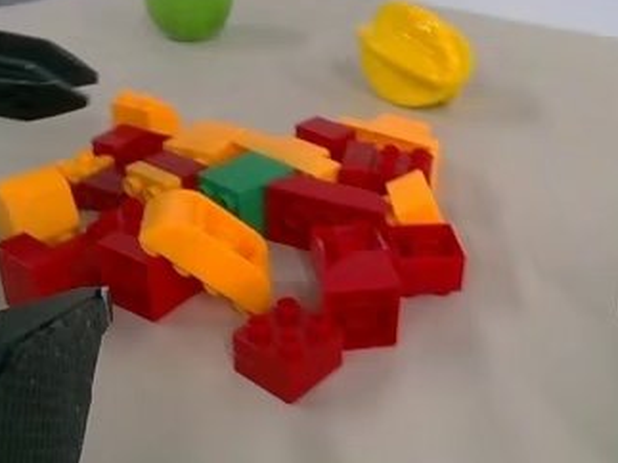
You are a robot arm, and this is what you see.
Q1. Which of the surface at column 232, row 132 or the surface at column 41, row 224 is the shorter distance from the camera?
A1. The surface at column 41, row 224

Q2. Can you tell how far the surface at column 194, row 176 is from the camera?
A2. 15.2 inches

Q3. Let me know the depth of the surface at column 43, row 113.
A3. 14.8 inches

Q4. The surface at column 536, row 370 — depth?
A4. 11.8 inches

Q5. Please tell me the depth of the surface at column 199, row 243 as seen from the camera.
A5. 12.5 inches

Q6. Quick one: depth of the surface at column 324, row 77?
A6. 23.8 inches

